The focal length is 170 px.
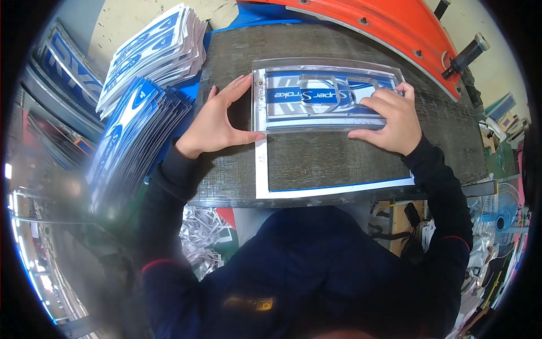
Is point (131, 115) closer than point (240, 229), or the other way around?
point (131, 115)

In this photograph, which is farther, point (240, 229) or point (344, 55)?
point (240, 229)

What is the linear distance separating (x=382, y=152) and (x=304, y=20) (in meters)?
0.436

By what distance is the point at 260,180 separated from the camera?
10.76 inches

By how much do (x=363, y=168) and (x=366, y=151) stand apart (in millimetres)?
32

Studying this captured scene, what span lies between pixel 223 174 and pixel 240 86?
0.151m

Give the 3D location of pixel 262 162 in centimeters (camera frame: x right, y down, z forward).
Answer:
(-1.4, -0.9, 27.8)

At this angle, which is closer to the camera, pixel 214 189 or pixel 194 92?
pixel 214 189

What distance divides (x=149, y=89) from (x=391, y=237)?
0.898 m

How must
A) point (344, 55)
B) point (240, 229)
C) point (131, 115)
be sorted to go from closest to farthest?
point (131, 115) < point (344, 55) < point (240, 229)

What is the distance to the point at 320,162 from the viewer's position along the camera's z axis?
27.2cm

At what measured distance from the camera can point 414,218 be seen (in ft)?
1.693

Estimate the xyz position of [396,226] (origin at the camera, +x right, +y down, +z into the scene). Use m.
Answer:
(0.501, 0.233, 0.536)

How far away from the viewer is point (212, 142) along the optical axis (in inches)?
9.53

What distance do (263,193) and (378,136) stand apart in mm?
207

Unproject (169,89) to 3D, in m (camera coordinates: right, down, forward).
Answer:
(-0.238, -0.183, 0.325)

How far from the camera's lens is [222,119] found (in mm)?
244

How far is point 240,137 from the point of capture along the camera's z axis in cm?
25.3

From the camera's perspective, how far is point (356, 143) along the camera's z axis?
27.3cm

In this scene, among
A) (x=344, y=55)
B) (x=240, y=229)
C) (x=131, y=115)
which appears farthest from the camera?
(x=240, y=229)

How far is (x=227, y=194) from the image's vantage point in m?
0.273

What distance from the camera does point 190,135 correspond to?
0.243m

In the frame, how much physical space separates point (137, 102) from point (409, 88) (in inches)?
18.86
